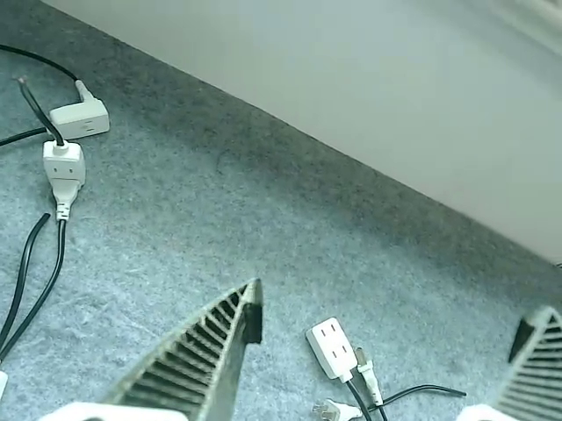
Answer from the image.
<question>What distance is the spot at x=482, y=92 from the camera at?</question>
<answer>roughly 16.2 inches</answer>
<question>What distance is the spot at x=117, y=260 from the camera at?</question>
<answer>roughly 14.2 inches</answer>
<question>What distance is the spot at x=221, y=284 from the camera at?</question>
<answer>roughly 15.2 inches</answer>
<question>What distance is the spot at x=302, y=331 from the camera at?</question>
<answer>roughly 15.4 inches</answer>
